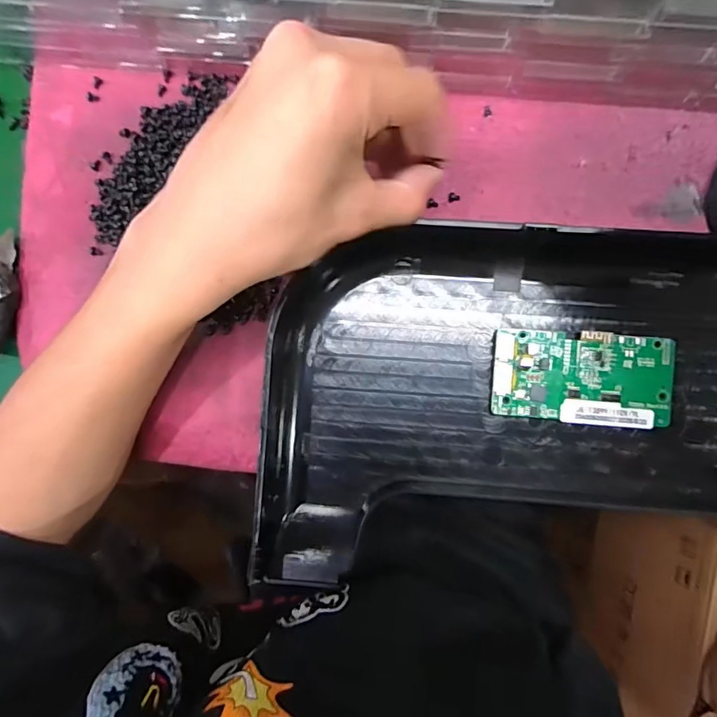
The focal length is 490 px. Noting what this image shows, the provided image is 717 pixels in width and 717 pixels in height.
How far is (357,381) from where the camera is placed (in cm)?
27.5

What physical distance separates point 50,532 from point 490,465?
0.239 m

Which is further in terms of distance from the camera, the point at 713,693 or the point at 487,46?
the point at 713,693

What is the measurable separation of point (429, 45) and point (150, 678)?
367 mm

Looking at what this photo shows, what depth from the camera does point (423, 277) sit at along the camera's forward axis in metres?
0.278

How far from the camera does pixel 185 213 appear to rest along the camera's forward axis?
18.1 centimetres

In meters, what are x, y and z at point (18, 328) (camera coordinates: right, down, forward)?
(-0.199, -0.017, 0.280)

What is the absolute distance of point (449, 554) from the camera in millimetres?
426

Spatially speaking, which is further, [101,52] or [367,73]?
[101,52]

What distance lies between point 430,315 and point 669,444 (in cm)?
15.0

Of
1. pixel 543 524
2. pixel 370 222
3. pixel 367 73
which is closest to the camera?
pixel 367 73

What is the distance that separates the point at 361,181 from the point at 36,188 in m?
0.211

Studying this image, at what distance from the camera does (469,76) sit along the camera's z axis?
0.276 m

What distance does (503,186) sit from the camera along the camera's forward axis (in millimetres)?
283

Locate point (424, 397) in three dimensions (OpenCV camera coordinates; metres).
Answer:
(0.037, 0.023, 0.276)

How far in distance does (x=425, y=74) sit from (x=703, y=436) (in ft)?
0.784

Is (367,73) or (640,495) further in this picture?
(640,495)

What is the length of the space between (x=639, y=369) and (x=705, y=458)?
6.2 centimetres

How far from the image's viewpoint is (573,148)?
283 mm

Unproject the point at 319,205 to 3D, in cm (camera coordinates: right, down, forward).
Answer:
(-1.5, -5.7, 18.3)

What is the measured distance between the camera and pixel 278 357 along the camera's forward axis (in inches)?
10.21

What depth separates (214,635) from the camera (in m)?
0.347

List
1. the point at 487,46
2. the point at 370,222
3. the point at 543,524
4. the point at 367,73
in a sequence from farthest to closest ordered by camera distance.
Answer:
the point at 543,524
the point at 487,46
the point at 370,222
the point at 367,73
